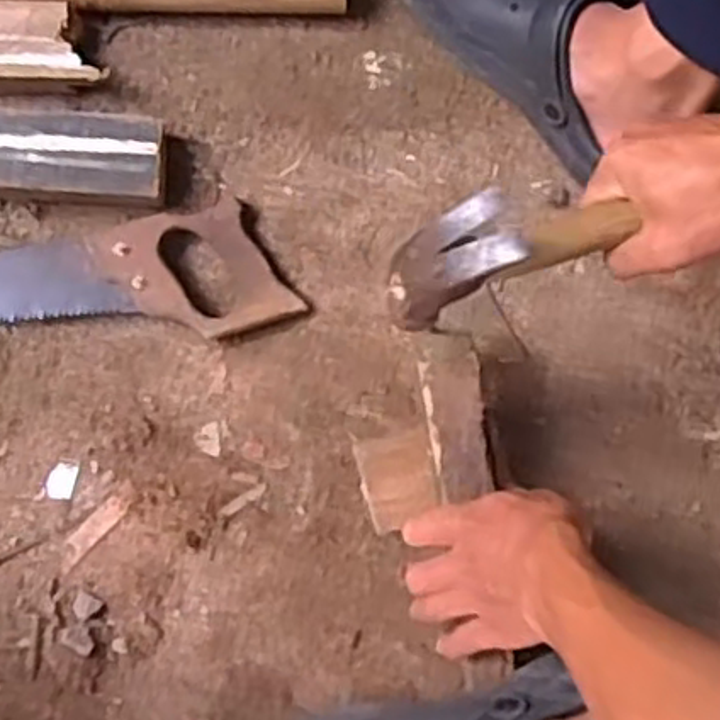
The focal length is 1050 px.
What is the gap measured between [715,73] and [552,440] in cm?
27.3

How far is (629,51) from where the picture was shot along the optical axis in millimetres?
654

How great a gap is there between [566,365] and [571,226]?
0.731ft

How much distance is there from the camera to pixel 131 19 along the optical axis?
759 mm

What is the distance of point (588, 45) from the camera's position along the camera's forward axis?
67.6 cm

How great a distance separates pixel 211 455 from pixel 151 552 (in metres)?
0.077

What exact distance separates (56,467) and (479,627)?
0.317 m

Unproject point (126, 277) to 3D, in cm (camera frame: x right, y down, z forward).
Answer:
(-16.6, -6.0, 74.0)

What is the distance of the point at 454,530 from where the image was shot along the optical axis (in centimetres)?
63.9

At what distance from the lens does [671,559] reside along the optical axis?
0.758 meters

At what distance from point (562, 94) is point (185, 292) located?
0.297m

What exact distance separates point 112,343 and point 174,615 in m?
0.194

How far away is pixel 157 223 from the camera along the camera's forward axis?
736 millimetres

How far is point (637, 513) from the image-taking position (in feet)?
2.476

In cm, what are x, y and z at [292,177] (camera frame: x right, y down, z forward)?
(-5.0, -13.6, 76.4)

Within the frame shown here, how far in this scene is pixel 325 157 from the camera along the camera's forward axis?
0.766m

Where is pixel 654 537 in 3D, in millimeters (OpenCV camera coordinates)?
(205, 121, 756)

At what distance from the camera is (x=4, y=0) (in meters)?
0.719
